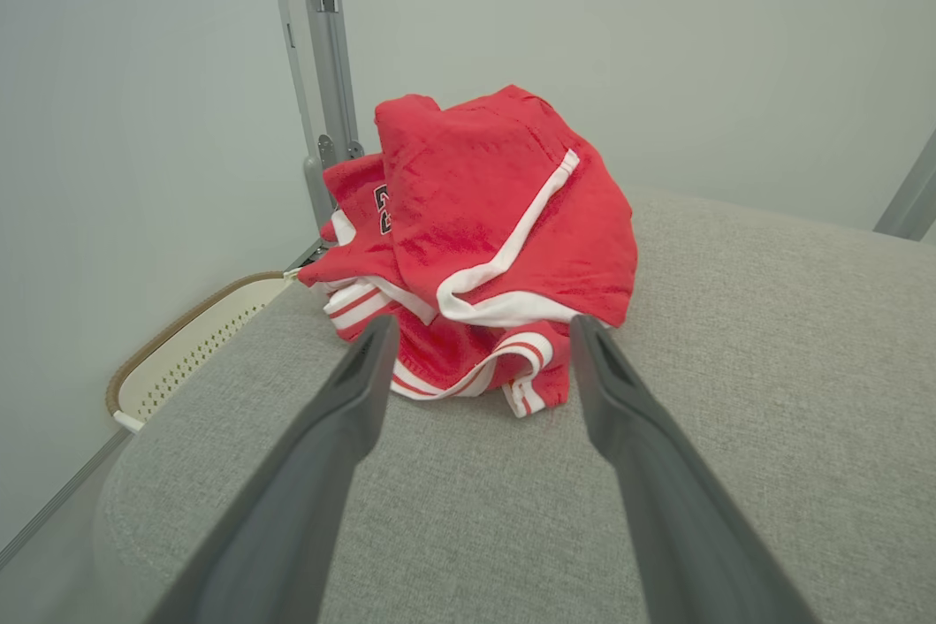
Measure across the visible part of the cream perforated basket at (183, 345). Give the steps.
True span ≈ 28.3 cm
Edge pixels: (112, 415), (258, 274)
Span in pixels = √((258 − 112)² + (415 − 274)²) = 203 px
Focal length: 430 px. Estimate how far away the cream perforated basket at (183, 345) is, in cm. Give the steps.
Distance from the camera = focal length × true span / span in pixels = 430 × 28.3 / 203 = 59.9 cm
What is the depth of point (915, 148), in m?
0.605
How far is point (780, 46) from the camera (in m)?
0.595
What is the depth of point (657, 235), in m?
0.378
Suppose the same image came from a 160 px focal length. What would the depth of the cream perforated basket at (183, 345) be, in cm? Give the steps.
Distance from the camera = focal length × true span / span in pixels = 160 × 28.3 / 203 = 22.3 cm
